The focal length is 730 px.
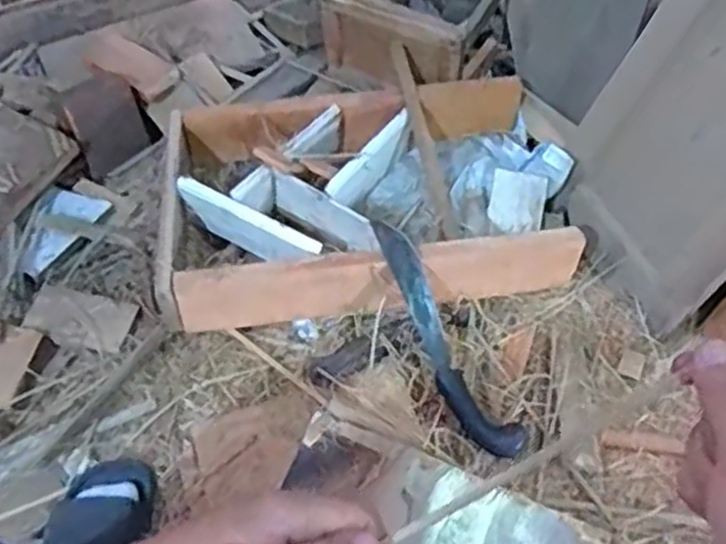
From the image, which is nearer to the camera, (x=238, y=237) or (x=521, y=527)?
(x=521, y=527)

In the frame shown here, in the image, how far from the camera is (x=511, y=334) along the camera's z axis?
3.528ft

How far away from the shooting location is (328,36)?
4.525 ft

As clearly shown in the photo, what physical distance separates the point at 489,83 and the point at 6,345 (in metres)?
0.894

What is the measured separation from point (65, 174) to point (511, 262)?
76.9 centimetres

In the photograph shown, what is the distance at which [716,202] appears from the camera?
0.980 meters

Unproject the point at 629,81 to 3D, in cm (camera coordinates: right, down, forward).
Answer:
(40.0, -28.6, 110.2)

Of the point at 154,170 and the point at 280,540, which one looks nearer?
the point at 280,540

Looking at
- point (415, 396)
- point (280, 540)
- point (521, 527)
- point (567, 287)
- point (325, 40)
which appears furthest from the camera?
point (325, 40)

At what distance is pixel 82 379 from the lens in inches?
41.37

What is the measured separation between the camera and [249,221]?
1.088 meters

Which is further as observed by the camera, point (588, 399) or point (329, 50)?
point (329, 50)

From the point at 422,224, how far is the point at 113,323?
50.5 cm

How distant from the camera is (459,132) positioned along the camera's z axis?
133.4cm

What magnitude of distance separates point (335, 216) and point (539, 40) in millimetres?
548

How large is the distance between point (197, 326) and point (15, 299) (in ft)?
0.963

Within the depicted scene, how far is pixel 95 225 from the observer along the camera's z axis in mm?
1249

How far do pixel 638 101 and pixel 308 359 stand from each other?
617 mm

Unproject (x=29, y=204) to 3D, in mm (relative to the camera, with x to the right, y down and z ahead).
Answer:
(-544, -111, 1200)

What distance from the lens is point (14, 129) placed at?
4.085ft

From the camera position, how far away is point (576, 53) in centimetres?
129.3

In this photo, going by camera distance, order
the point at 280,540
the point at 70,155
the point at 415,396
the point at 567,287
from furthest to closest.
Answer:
1. the point at 70,155
2. the point at 567,287
3. the point at 415,396
4. the point at 280,540

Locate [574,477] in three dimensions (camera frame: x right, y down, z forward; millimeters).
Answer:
(271, 263, 939)
